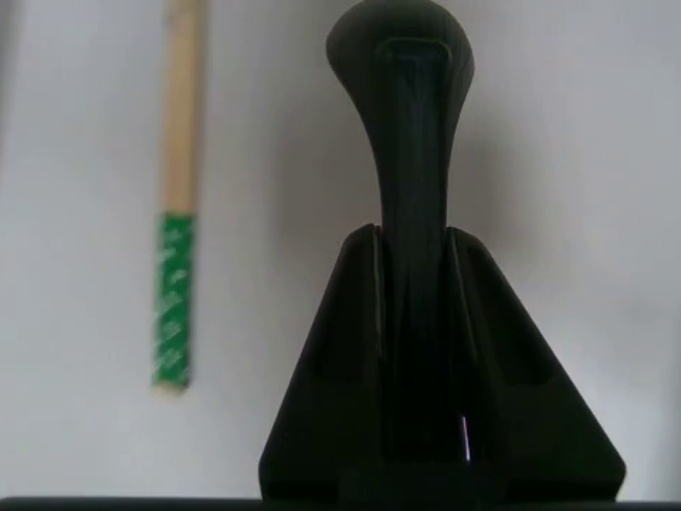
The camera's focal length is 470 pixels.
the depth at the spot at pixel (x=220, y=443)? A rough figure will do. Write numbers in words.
twenty-one centimetres

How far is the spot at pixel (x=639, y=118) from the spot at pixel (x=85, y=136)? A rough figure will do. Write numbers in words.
twenty-four centimetres

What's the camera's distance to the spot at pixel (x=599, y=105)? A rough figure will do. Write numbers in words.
eighteen centimetres

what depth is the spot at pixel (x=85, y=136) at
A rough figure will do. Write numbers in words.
twenty-one centimetres

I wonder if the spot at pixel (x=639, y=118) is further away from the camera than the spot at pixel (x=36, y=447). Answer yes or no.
no

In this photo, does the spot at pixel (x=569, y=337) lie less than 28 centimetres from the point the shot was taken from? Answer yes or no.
yes

